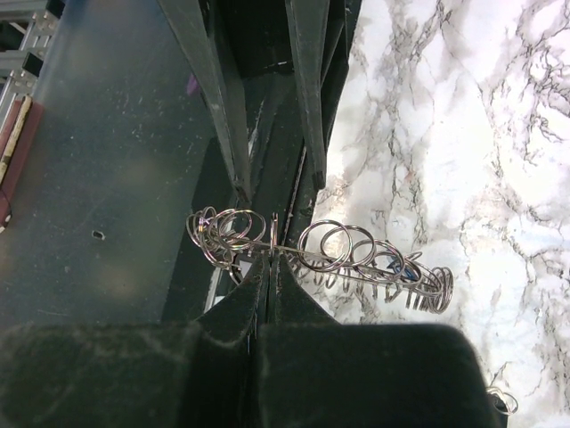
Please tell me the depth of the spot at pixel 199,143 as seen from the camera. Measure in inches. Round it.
18 inches.
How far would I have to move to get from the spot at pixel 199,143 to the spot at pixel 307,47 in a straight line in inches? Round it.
14 inches.
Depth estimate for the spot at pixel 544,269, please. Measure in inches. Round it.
12 inches.
